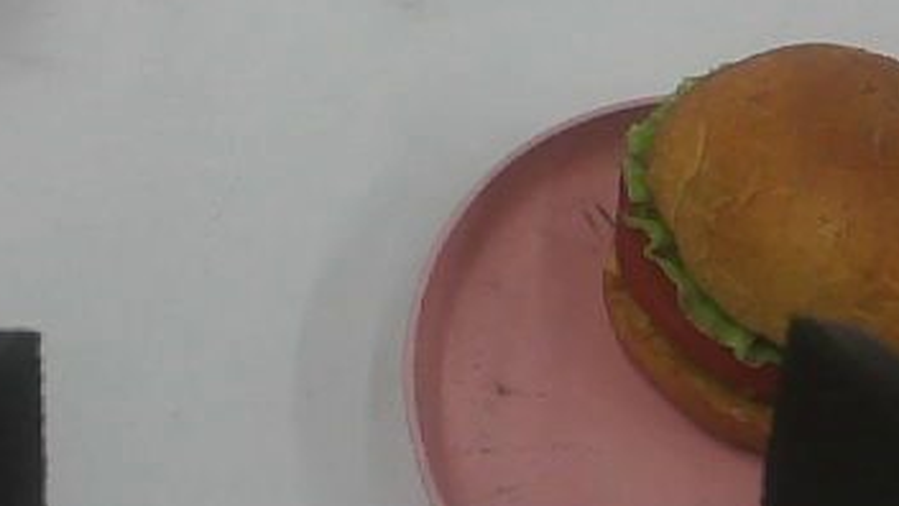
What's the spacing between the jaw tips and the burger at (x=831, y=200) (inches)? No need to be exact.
9

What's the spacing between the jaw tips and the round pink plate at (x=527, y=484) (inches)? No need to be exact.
11

